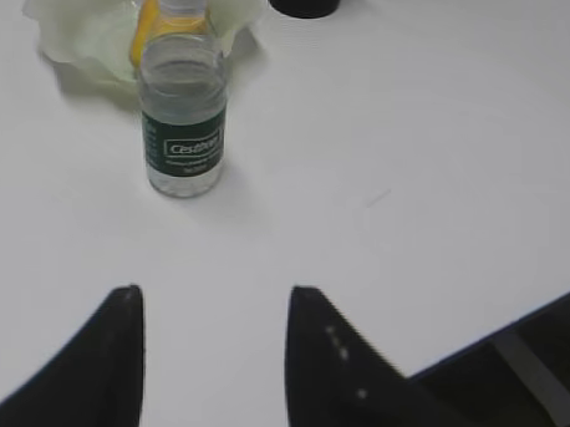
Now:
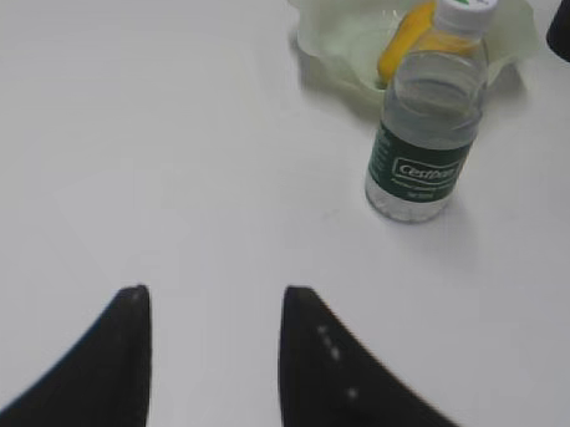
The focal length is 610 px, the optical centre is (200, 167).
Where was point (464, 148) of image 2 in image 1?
[220, 115]
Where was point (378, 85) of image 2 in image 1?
[133, 75]
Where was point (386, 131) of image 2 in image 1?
[148, 118]
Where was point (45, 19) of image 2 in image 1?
out of view
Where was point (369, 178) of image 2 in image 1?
[148, 166]
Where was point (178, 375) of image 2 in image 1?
hidden
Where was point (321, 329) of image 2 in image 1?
on the gripper
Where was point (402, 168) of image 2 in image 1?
[172, 149]
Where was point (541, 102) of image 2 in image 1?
[277, 58]
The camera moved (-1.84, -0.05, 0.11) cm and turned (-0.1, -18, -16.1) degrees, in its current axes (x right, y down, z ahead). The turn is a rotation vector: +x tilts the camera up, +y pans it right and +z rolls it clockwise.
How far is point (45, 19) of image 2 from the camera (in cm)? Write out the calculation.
In image 1: out of view, so can't triangulate
Depth by eye ≈ 62.9 cm
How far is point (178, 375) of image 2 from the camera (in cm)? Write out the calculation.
In image 1: hidden, so can't triangulate
Depth by eye ≈ 36.8 cm
